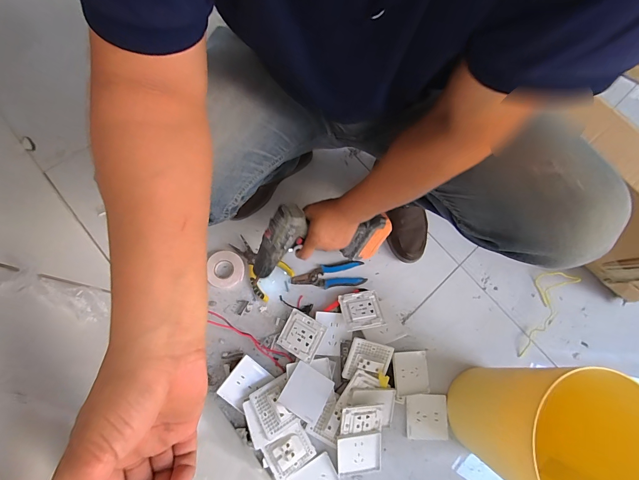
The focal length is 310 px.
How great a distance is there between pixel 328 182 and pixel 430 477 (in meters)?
0.67

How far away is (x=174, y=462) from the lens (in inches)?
9.93

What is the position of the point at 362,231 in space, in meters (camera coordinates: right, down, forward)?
(0.085, -0.016, 0.612)

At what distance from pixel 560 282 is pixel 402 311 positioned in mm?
403

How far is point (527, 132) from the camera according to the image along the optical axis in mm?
358

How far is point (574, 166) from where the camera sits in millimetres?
338

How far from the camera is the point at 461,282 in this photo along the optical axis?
2.475ft

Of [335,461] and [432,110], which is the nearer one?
[432,110]

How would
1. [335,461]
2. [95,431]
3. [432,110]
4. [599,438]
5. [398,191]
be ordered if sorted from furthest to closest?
[335,461] > [599,438] > [398,191] > [432,110] > [95,431]

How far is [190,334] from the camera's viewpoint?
0.765 ft

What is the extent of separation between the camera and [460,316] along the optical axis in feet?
2.40

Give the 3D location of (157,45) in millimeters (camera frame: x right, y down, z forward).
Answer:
(-123, -148, 237)

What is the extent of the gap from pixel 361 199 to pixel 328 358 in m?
0.36

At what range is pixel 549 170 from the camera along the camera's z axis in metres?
0.35

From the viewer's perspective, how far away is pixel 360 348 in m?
0.63

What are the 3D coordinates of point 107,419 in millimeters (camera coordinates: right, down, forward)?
(-126, 107, 186)

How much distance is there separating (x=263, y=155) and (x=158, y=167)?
18.7 centimetres

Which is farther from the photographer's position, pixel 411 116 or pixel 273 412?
pixel 273 412

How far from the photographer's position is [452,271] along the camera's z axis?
0.76 m

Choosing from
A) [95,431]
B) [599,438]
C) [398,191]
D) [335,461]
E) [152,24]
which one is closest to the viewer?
[95,431]

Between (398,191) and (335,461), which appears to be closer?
(398,191)

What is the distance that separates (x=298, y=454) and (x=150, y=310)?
529 mm
